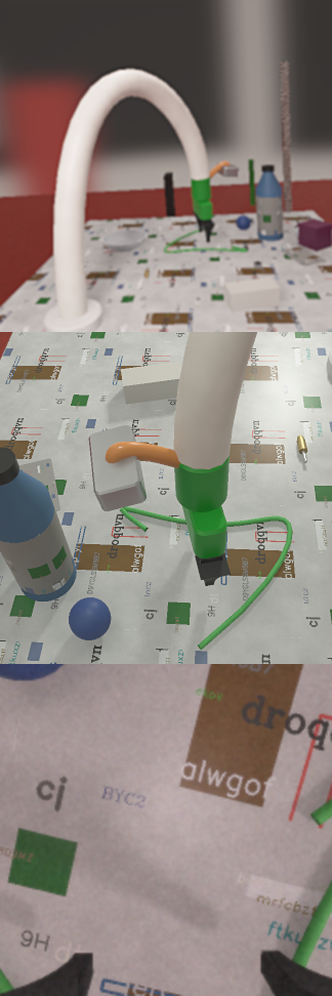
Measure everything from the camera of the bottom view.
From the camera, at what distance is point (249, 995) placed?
168 mm

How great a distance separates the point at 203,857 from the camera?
0.528 feet

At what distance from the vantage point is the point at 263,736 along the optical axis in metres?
0.156

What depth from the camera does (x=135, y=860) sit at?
16.0cm

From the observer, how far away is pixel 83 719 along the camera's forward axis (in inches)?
6.05

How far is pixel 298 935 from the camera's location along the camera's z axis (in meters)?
0.165

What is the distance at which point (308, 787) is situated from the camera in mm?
159
